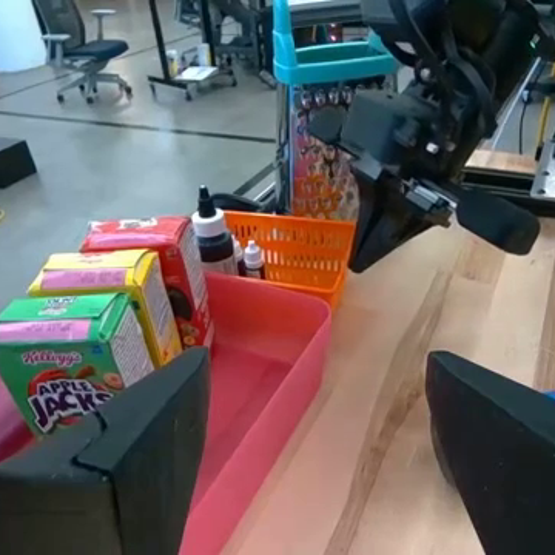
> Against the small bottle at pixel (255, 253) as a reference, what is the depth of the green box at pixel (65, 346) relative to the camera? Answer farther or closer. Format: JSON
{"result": "closer"}
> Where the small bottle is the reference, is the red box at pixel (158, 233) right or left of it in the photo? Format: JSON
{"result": "left"}
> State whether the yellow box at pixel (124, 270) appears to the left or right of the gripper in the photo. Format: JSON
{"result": "left"}
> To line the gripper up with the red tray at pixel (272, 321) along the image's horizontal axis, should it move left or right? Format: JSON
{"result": "left"}
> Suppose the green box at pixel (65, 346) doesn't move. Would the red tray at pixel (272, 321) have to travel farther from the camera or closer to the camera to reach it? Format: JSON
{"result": "closer"}
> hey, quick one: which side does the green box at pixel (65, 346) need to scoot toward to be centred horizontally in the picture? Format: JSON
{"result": "right"}
